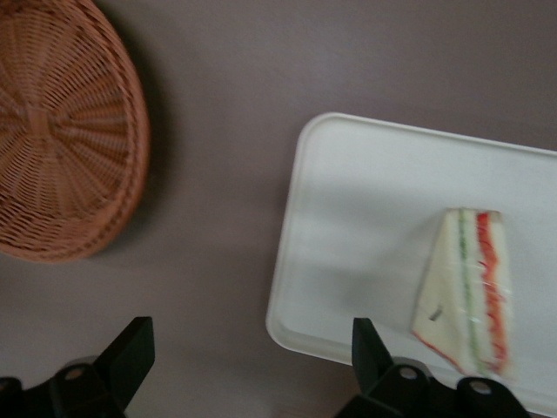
estimated 3D distance, point <525, 124> to point <275, 365>: 36.5 cm
estimated 3D distance, point <37, 232> to point <100, 120>: 15.2 cm
estimated 3D distance, point <488, 107> to point <308, 284>: 24.5 cm
point <275, 365> range from camera: 41.2 cm
point <37, 232> range from camera: 38.3 cm
